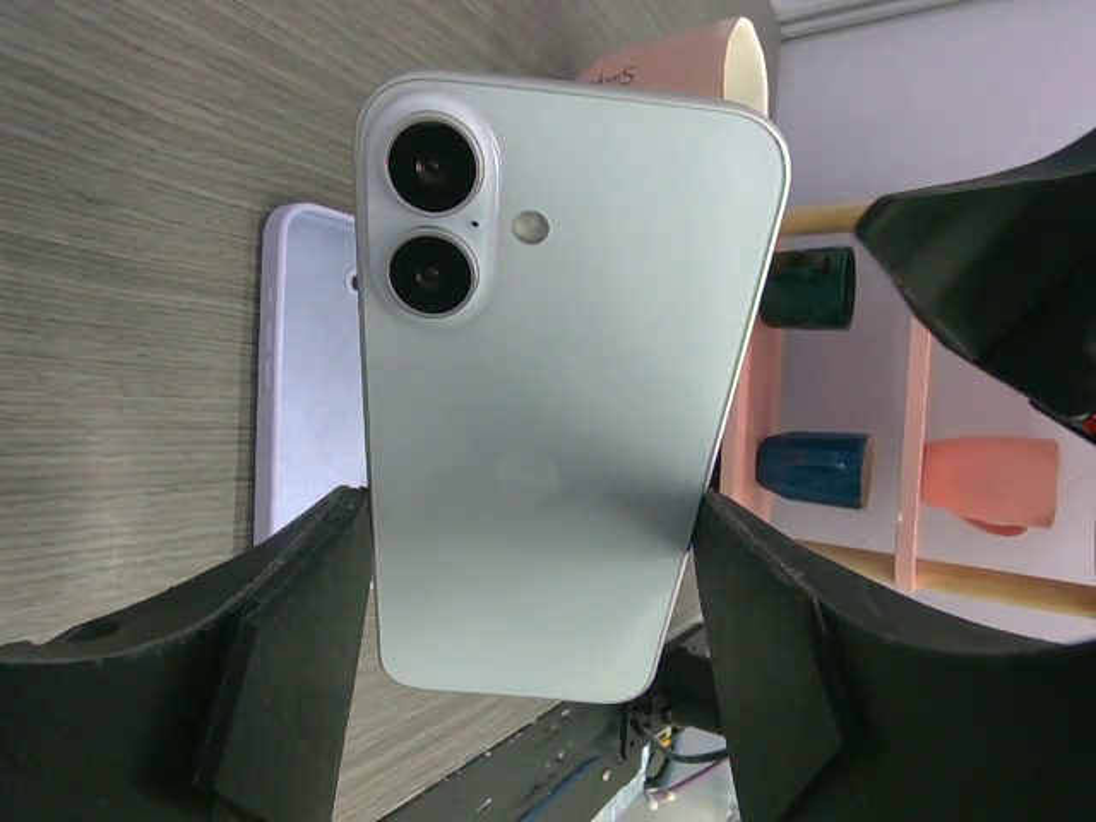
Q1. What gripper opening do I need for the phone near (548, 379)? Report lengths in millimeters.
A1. 68 millimeters

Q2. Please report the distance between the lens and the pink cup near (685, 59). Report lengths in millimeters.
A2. It's about 335 millimeters away.

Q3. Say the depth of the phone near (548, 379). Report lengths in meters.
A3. It's roughly 0.123 meters from the lens.

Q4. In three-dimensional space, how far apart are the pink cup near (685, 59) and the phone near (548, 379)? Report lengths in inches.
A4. Roughly 11.1 inches.

